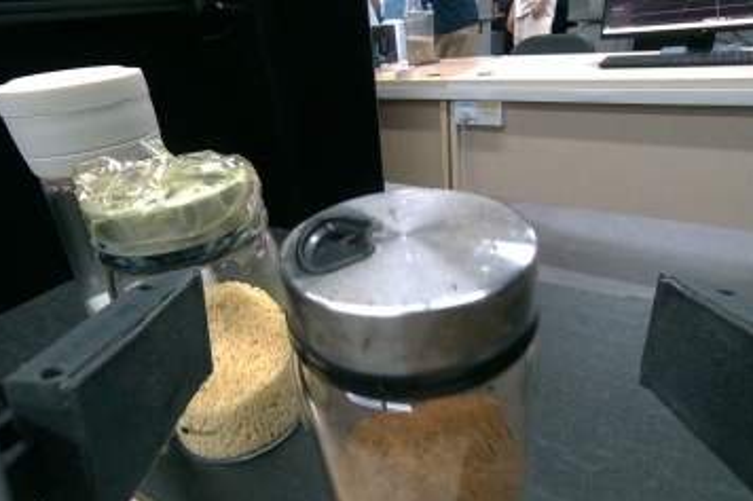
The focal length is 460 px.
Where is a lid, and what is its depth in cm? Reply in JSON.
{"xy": [409, 261], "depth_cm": 8.9}
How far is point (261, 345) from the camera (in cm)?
16.6
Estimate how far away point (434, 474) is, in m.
0.093
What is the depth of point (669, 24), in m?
1.476
